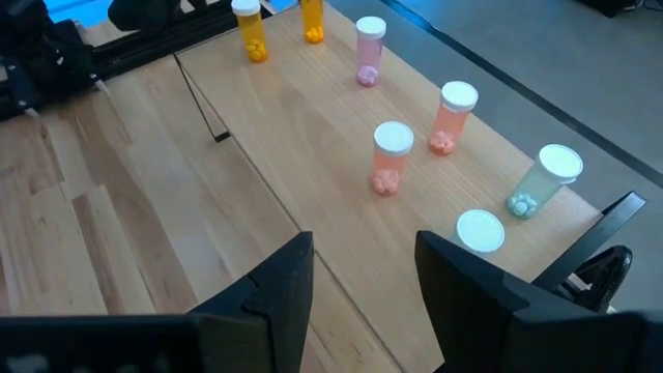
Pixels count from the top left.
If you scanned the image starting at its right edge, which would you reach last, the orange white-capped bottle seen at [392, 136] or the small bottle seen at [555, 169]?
The orange white-capped bottle

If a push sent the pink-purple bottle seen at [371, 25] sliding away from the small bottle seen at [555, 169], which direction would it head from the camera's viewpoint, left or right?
Left

